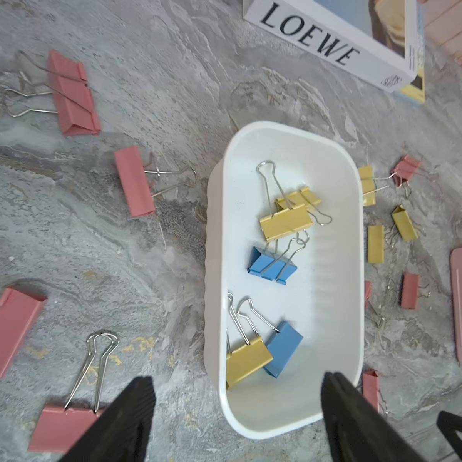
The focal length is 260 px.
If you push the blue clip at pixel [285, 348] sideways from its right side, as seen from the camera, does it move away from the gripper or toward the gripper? Toward the gripper.
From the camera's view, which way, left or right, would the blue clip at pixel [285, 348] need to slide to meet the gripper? Left.
